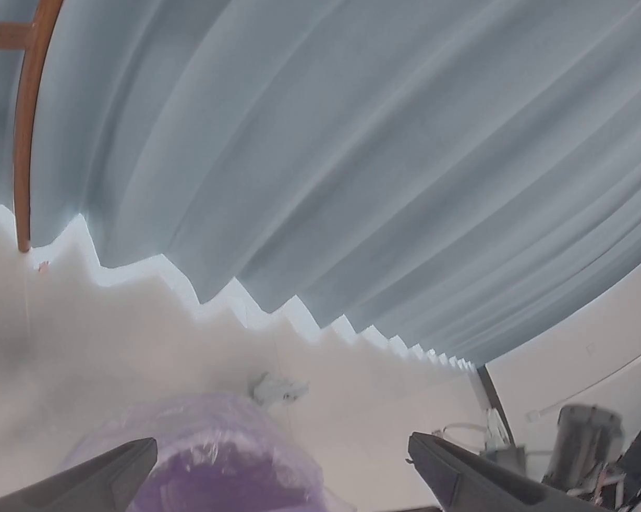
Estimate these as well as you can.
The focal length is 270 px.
The spot at (210, 203) and the spot at (335, 285): which one is nearer to the camera? It looks like the spot at (210, 203) is nearer.
What distance separates the spot at (355, 83) from the camera? Looks like 34.7 cm.
depth of the spot at (185, 274) That's 54.5 cm.
What depth does the camera see the spot at (346, 328) at? Roughly 96.2 cm.
Depth reading at the spot at (254, 233)? Close to 45.1 cm.
Estimate depth: the spot at (275, 409). Maybe 53.1 cm.
What is the direct line distance between the spot at (355, 83) and the spot at (275, 409)? About 62.1 cm.
